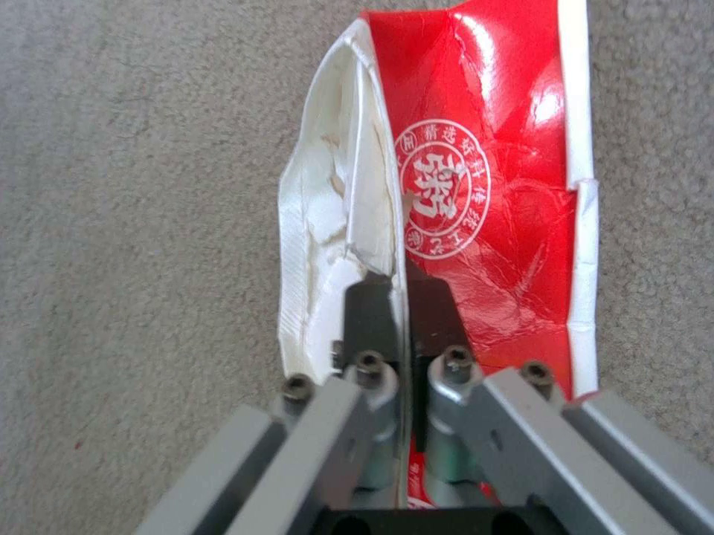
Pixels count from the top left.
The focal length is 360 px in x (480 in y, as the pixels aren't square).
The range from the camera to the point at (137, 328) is 172 millimetres.
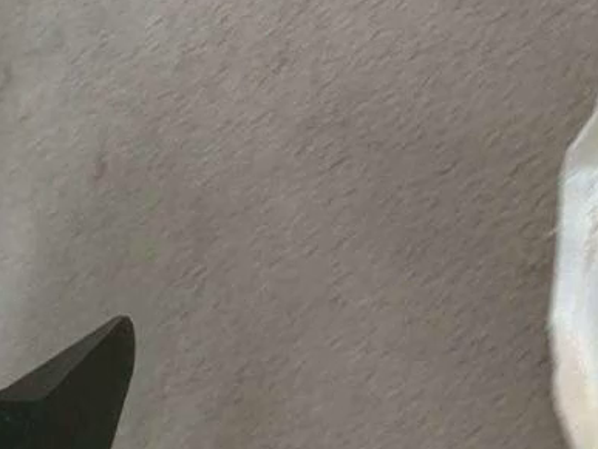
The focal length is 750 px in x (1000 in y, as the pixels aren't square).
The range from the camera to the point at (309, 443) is 318 millimetres.
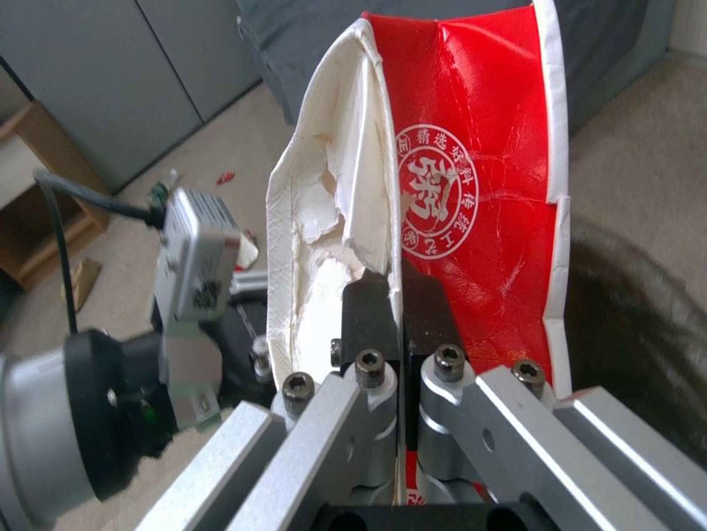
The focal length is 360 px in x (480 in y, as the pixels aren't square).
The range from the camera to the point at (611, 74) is 791 millimetres.
